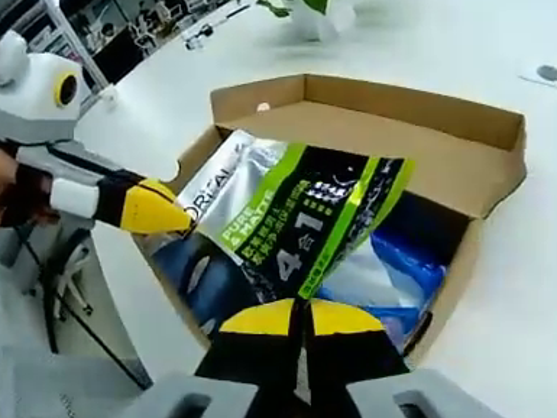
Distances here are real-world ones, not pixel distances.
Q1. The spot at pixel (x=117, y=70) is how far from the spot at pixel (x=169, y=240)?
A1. 262.1 centimetres

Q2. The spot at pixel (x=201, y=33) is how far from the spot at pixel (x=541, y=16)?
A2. 112.9 centimetres

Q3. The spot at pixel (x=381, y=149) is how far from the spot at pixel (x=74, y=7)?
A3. 694.3 centimetres

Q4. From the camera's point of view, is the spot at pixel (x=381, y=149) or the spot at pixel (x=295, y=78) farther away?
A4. the spot at pixel (x=295, y=78)

